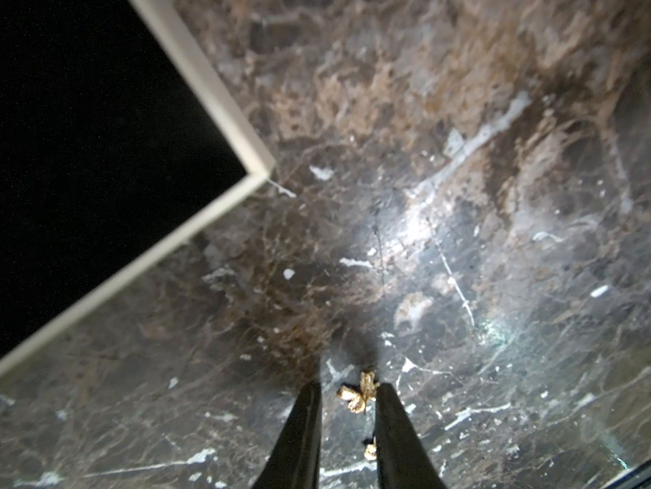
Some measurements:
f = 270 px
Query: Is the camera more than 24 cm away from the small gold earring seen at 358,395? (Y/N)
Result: N
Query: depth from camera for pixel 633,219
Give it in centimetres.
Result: 9.0
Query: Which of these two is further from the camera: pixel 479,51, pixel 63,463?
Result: pixel 63,463
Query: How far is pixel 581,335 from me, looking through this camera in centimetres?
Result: 10.6
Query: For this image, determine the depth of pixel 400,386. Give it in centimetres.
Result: 10.4
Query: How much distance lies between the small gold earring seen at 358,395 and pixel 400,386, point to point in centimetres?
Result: 1.7
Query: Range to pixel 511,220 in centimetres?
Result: 8.5
